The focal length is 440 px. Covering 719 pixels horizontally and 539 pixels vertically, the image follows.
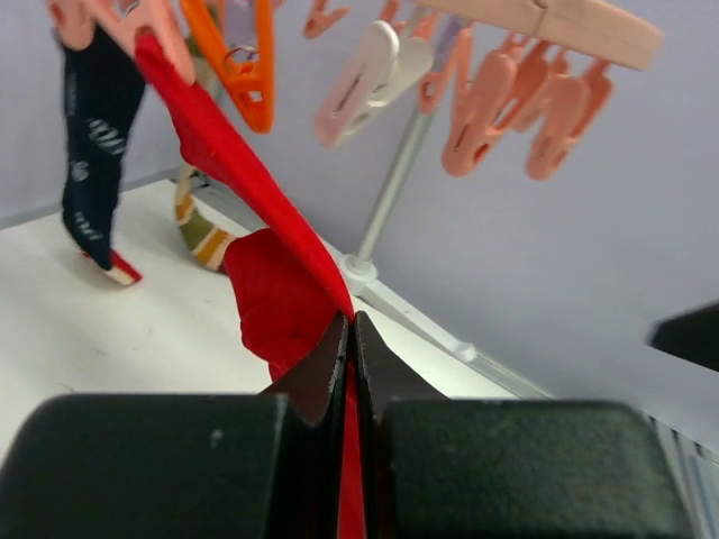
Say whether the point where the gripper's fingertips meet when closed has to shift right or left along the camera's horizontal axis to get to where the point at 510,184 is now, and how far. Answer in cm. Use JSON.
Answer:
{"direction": "right", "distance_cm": 18.3}

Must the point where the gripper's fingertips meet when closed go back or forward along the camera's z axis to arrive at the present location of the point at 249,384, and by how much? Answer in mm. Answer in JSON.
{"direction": "forward", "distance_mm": 248}

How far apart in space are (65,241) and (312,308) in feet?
1.36

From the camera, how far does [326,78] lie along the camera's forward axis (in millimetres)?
568

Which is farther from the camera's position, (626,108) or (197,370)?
(626,108)

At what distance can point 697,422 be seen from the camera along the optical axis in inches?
21.59

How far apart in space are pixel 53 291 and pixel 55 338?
0.190 feet

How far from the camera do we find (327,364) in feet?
0.32

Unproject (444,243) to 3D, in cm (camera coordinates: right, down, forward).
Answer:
(11.1, -3.8, 58.7)

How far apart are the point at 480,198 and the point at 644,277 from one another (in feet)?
0.69

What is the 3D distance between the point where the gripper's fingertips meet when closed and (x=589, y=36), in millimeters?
198

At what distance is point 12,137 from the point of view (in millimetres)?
436

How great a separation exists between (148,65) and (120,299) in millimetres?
326

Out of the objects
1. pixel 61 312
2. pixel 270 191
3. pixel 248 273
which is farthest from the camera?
pixel 61 312

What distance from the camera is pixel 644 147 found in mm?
459

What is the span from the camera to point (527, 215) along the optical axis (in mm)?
534

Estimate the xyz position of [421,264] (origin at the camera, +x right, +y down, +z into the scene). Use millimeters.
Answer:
(85, -10, 611)

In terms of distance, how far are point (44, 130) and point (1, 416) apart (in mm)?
306

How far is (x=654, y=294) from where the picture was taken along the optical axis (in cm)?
51.0

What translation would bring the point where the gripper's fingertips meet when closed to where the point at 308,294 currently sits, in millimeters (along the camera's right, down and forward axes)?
(-15, -10, 9)

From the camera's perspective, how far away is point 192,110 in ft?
0.48

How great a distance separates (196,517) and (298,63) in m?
0.62

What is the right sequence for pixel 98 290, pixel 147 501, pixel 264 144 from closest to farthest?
1. pixel 147 501
2. pixel 98 290
3. pixel 264 144

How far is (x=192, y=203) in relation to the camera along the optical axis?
0.49m

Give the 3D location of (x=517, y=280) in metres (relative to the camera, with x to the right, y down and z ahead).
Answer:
(0.202, 0.011, 0.568)

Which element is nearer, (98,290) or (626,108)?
(98,290)

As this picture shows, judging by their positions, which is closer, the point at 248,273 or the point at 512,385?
the point at 248,273
